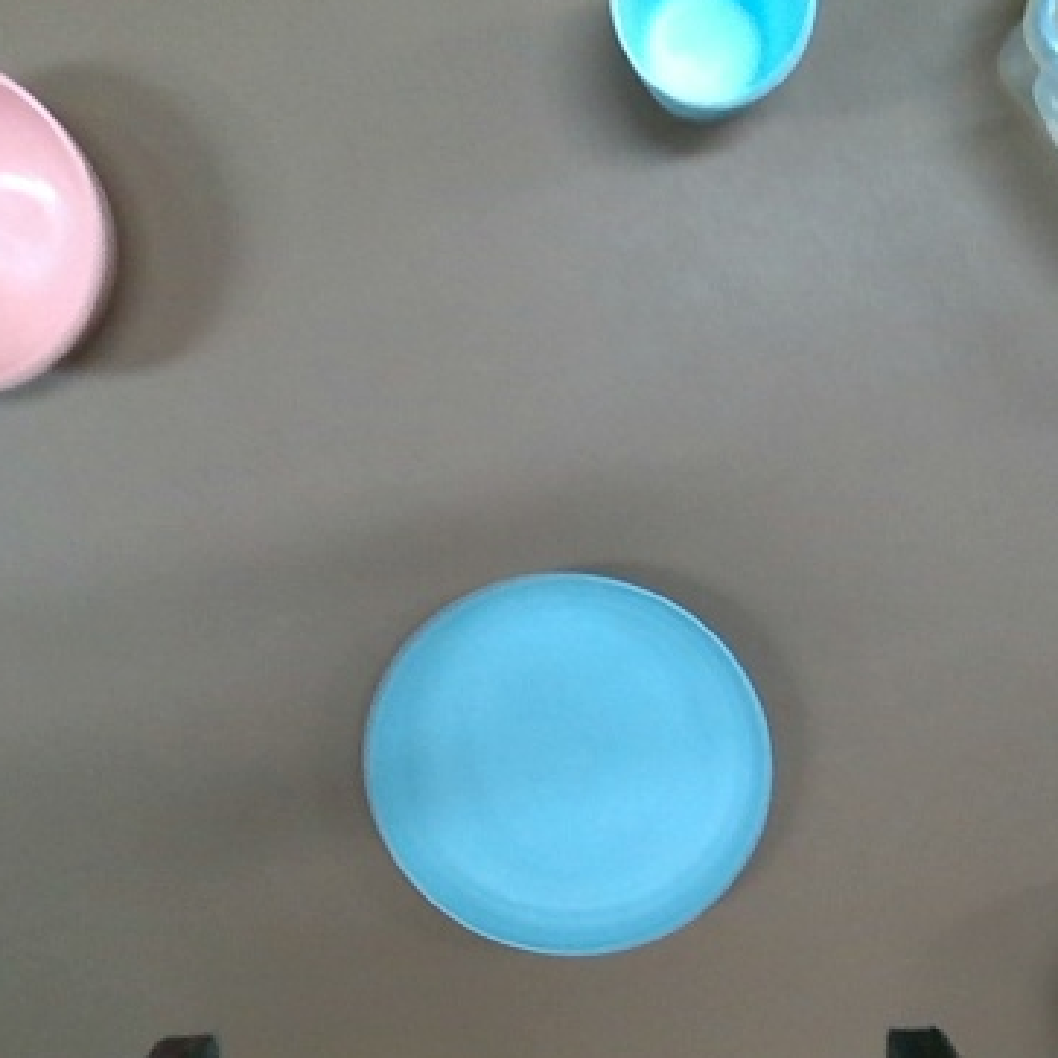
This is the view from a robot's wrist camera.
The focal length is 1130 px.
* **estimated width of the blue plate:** 8 inches.
